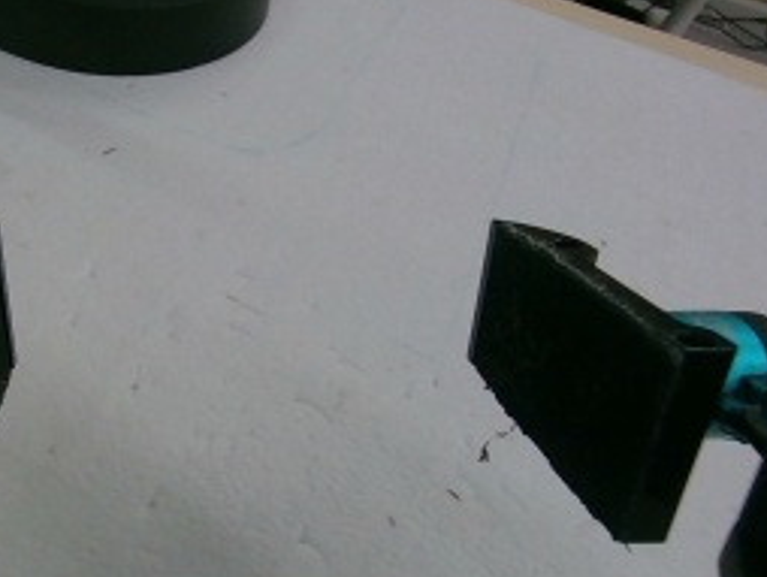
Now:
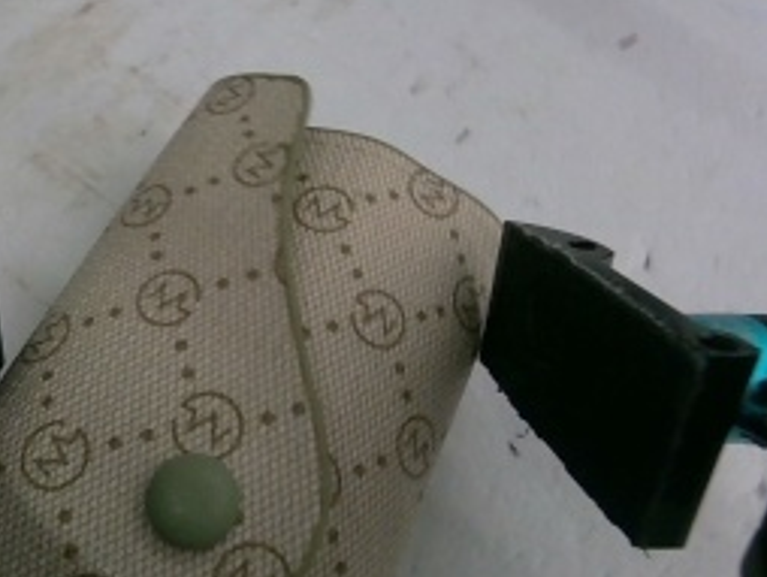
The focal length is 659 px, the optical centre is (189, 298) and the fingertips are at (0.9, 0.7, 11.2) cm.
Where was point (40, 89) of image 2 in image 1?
out of view
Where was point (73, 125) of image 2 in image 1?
out of view
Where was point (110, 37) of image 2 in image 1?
out of view
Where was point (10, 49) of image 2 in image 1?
out of view
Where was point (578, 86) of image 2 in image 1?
[70, 178]
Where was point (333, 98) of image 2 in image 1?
out of view
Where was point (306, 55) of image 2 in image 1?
out of view
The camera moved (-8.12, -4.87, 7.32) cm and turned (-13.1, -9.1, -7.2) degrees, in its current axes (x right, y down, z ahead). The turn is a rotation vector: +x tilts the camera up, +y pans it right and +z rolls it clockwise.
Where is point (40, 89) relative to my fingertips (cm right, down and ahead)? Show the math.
In image 1: out of view, so can't triangulate
Estimated depth ~ 13.6 cm
Right of the camera = (x - centre x) * depth / focal length = (40 - 189) * 13.6 / 659 = -3.1 cm
Down from the camera = (y - centre y) * depth / focal length = (89 - 298) * 13.6 / 659 = -4.3 cm
Offset = (right, down, depth) - fingertips = (-3.1, -4.3, 13.6) - (0.9, 0.7, 11.2) = (-4.0, -5.0, 2.4) cm
Between the fingers? no
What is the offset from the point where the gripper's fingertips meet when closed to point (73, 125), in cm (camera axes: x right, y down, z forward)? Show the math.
In image 1: out of view, so can't triangulate
Estimated depth ~ 13.3 cm
Right of the camera = (x - centre x) * depth / focal length = (73 - 189) * 13.3 / 659 = -2.3 cm
Down from the camera = (y - centre y) * depth / focal length = (125 - 298) * 13.3 / 659 = -3.5 cm
Offset = (right, down, depth) - fingertips = (-2.3, -3.5, 13.3) - (0.9, 0.7, 11.2) = (-3.2, -4.2, 2.1) cm
Between the fingers? no
